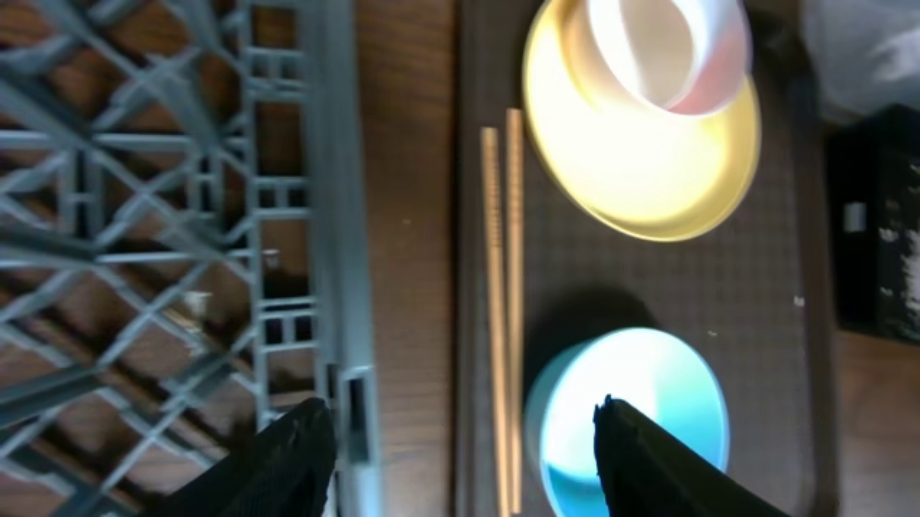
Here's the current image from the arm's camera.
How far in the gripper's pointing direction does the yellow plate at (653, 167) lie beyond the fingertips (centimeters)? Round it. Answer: 25 centimeters
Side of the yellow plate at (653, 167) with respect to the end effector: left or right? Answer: Right
